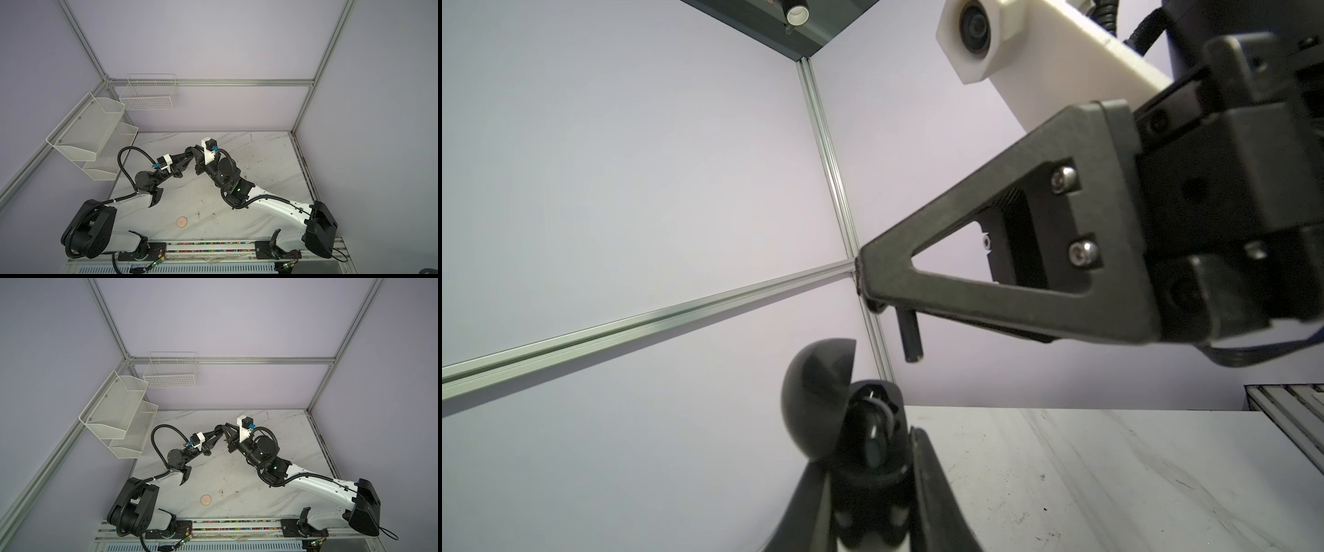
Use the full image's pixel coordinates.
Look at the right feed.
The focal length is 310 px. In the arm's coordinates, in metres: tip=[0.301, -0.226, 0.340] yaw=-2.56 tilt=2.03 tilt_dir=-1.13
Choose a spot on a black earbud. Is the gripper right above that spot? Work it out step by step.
Black earbud: pixel (911, 334)
Where the gripper would land: (875, 446)
Gap right in the picture: about 0.020 m
Gap up in the picture: about 0.003 m
Picture right, in the arm's axes = (cos(yaw), sin(yaw)) = (cos(-2.56), sin(-2.56)) = (-0.836, -0.549)
Picture up, in the arm's axes = (-sin(yaw), cos(yaw)) = (0.549, -0.836)
Move = gap right * picture right + gap up * picture up = 0.020 * (-0.836, -0.549) + 0.003 * (0.549, -0.836) = (-0.015, -0.013) m
New position = tip + move = (0.301, -0.226) + (-0.015, -0.013) = (0.286, -0.239) m
Length of the move = sqrt((-0.015)^2 + (-0.013)^2) = 0.01985 m
Lined up (within 0.02 m)? 0.01985 < 0.02, so yes
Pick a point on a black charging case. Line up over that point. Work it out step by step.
Black charging case: pixel (819, 396)
Where the gripper would land: (875, 446)
Gap right in the picture: about -0.009 m
Gap up in the picture: about -0.013 m (measured in the arm's xy plane; from this camera angle, the point appears above the landing spot)
Picture right, in the arm's axes = (cos(yaw), sin(yaw)) = (cos(-2.56), sin(-2.56)) = (-0.836, -0.549)
Picture up, in the arm's axes = (-sin(yaw), cos(yaw)) = (0.549, -0.836)
Move = gap right * picture right + gap up * picture up = -0.009 * (-0.836, -0.549) + (-0.013) * (0.549, -0.836) = (0.000, 0.016) m
New position = tip + move = (0.301, -0.226) + (0.000, 0.016) = (0.301, -0.210) m
Length of the move = sqrt(0.000^2 + 0.016^2) = 0.016 m
Lined up before moving (within 0.02 m)? 0.016 < 0.02, so yes
